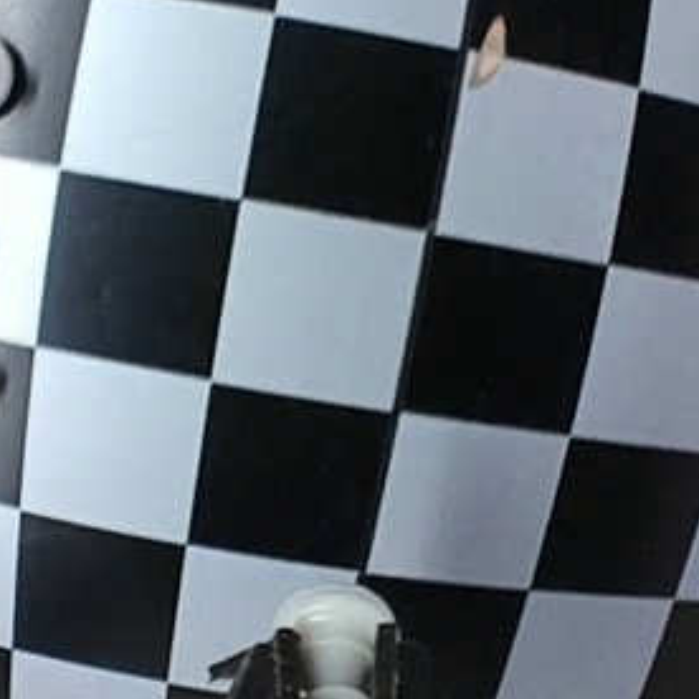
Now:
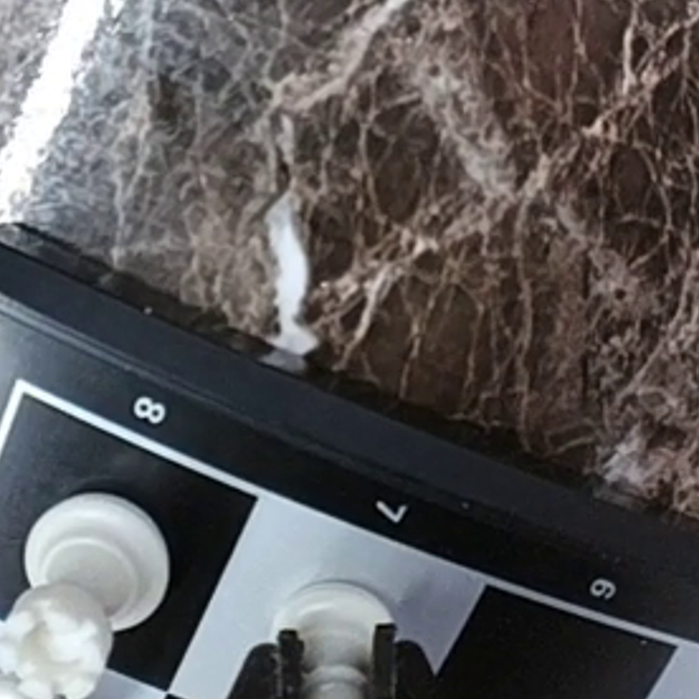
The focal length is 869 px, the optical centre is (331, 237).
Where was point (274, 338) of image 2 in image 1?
out of view
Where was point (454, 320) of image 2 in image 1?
out of view
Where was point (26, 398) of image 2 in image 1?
out of view
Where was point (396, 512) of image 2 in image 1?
out of view
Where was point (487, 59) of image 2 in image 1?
out of view
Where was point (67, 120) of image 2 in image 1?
out of view
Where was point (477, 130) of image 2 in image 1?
out of view
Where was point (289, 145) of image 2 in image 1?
out of view
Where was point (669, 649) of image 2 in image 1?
out of view
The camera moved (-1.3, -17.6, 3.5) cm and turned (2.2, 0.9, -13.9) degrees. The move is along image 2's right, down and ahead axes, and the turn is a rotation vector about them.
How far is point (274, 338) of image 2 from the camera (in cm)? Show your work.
Match in image 1: out of view, so can't triangulate
Depth by eye ~ 11.7 cm
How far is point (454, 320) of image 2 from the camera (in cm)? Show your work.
Match in image 1: out of view, so can't triangulate
Depth by eye ~ 11.8 cm
